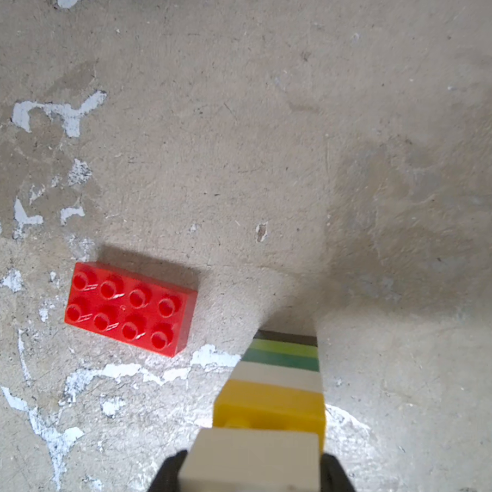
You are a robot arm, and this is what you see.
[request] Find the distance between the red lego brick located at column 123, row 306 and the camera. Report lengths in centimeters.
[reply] 19.2
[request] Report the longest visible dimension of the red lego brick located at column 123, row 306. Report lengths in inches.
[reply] 2.6
